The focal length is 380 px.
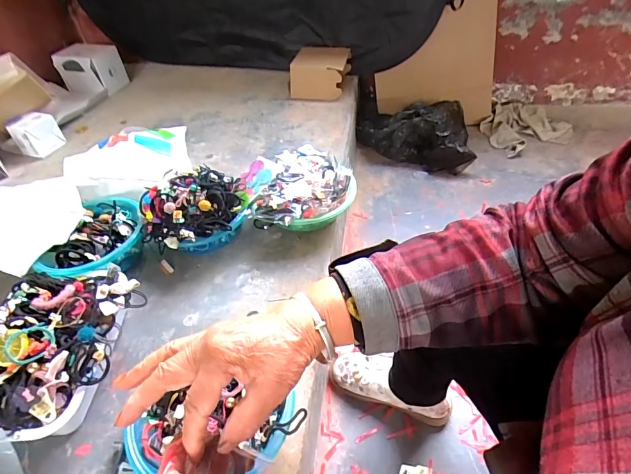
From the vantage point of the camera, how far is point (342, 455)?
2.279 ft

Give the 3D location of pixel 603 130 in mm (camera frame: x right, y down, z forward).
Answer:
(1067, -395, 1406)

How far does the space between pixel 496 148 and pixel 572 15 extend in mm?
506

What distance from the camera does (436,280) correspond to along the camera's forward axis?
30.2 centimetres

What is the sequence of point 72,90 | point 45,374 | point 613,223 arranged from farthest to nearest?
point 72,90 > point 45,374 > point 613,223

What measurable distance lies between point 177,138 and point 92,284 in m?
0.58

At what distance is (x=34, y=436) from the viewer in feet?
1.67

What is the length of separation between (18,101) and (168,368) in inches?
52.68

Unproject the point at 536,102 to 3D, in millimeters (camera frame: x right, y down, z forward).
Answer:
(898, -546, 1543)

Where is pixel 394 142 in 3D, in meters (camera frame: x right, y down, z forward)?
(0.277, -0.331, 1.339)

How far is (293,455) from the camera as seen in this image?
20.96 inches

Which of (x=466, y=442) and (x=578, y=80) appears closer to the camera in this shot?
(x=466, y=442)

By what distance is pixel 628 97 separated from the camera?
149.5cm

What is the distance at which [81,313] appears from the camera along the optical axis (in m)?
0.60

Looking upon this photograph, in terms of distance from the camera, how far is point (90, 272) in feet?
2.36

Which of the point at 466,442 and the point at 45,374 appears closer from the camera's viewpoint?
the point at 45,374

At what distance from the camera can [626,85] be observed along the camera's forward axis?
57.63 inches

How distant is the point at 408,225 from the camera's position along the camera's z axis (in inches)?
44.13

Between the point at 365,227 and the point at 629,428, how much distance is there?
0.96m

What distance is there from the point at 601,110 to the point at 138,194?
1678 millimetres

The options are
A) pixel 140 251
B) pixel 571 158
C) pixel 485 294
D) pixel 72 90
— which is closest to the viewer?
pixel 485 294

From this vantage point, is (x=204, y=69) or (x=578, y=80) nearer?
(x=578, y=80)

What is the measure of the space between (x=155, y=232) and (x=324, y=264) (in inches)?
13.65
